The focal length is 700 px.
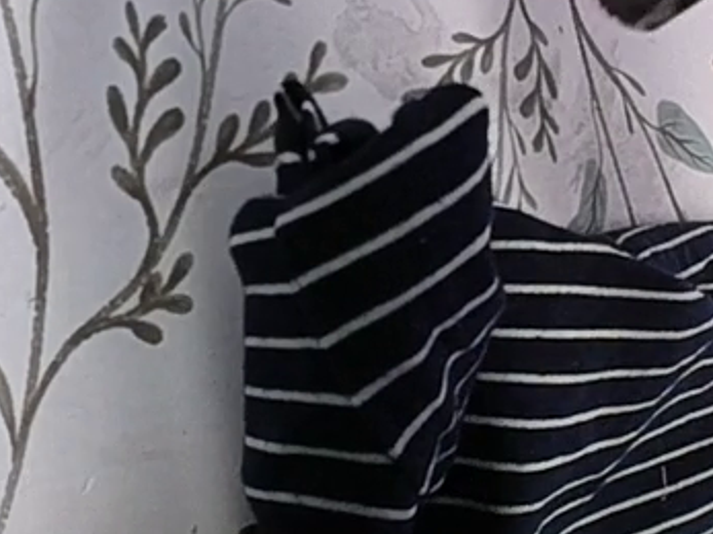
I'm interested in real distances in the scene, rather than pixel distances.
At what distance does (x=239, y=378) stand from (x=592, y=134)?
86mm

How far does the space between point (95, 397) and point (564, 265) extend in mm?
71

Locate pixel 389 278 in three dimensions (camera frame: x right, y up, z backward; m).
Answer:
(0.004, -0.001, -0.075)

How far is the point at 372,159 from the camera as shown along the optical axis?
0.073 meters

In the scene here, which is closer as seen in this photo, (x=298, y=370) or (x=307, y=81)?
(x=298, y=370)

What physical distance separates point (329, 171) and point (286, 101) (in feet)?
0.104

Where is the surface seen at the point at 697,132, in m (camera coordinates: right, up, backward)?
(0.083, 0.031, -0.155)

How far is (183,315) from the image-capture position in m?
0.097

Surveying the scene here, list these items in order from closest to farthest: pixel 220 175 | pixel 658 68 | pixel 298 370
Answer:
pixel 298 370, pixel 220 175, pixel 658 68

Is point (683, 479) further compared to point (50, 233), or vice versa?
point (683, 479)

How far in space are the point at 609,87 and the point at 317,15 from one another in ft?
0.225

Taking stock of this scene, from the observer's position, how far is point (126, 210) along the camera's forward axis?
0.094 metres

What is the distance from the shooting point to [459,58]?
122 mm

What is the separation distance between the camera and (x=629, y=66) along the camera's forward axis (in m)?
0.144

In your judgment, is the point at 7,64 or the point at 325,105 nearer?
the point at 7,64

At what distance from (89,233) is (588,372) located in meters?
0.077

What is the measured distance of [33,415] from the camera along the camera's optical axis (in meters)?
0.087

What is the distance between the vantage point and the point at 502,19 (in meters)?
0.127

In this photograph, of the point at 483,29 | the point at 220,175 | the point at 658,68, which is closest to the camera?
the point at 220,175

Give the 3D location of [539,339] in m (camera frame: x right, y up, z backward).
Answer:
(0.027, -0.011, -0.100)

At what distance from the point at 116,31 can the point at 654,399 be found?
108 mm

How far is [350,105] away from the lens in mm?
111

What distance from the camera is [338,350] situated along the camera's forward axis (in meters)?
0.075
